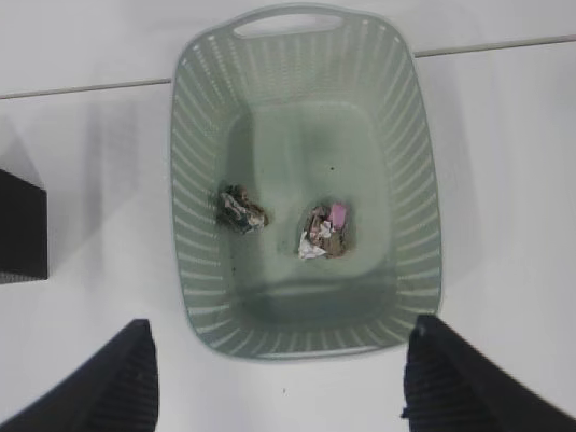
What depth does the camera see the green basket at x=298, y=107 at (inches)? Leave out the unit. -> 16.2
Test item: indicate whether the green basket is located left or right of the gripper. -> right
